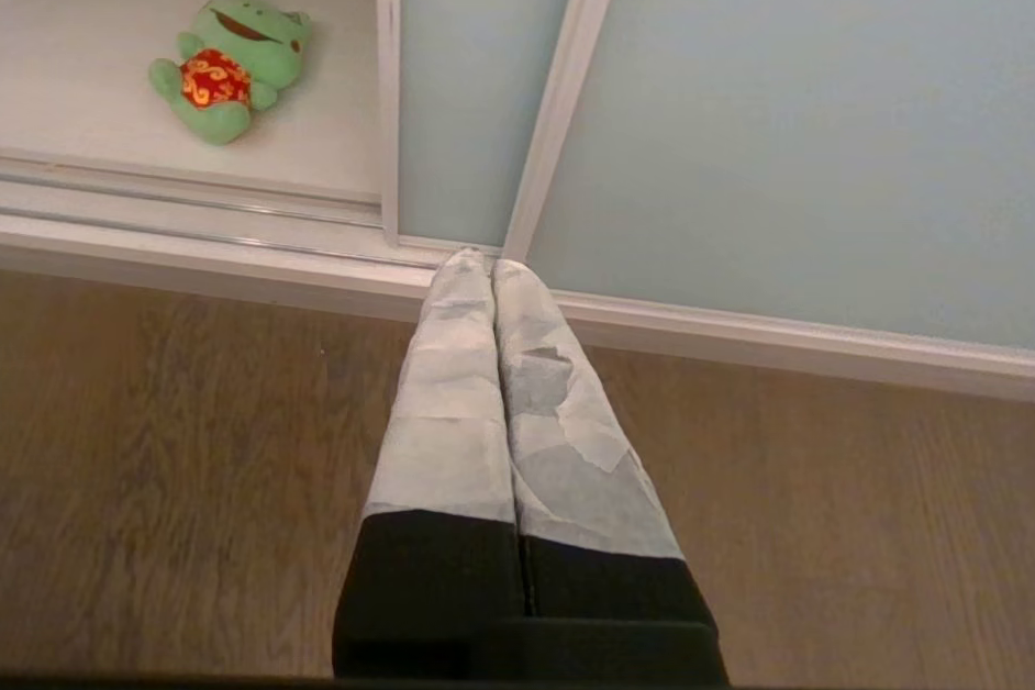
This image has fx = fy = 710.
Question: Hey, how wide's the frog near x=244, y=40?
Answer: About 165 millimetres.

Question: What is the depth value of the frog near x=244, y=40?
Answer: About 761 millimetres.

